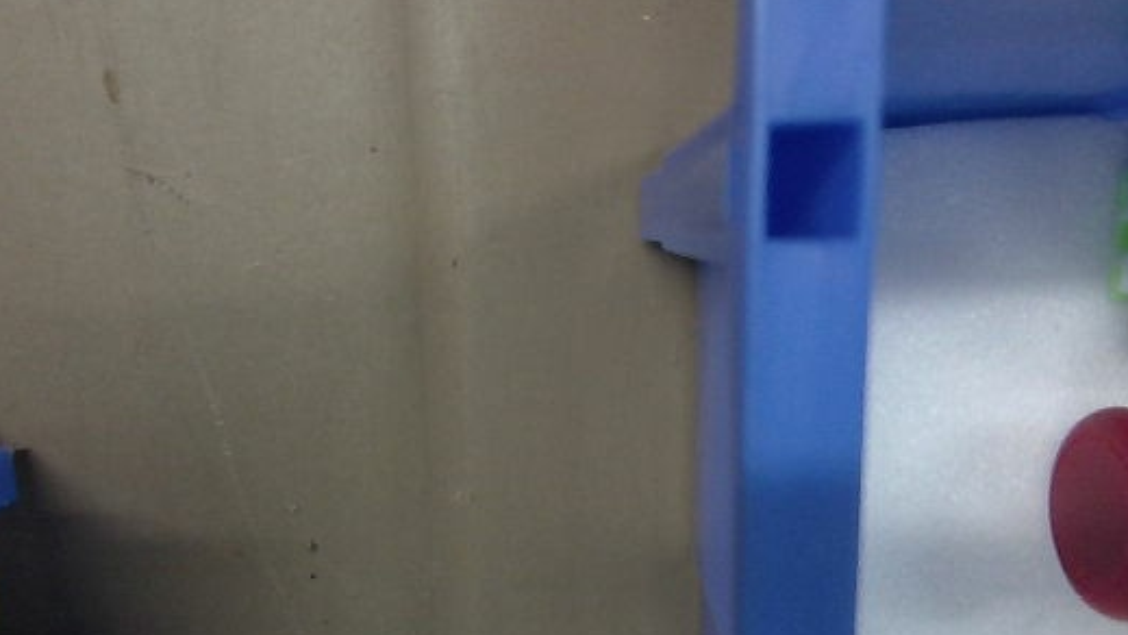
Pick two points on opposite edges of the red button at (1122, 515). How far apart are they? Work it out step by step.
Actual size ≈ 4.4 cm
Endpoints: (1122, 407), (1122, 620)
Size in the image = 620 - 407 = 213 px
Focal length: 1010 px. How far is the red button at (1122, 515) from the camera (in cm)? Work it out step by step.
Distance from the camera = focal length * actual size / size in the image = 1010 * 4.4 / 213 = 20.9 cm
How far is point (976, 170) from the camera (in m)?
0.211
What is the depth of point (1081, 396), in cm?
21.9
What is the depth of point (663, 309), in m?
0.224
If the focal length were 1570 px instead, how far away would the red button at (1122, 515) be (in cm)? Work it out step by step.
Distance from the camera = focal length * actual size / size in the image = 1570 * 4.4 / 213 = 32.4 cm
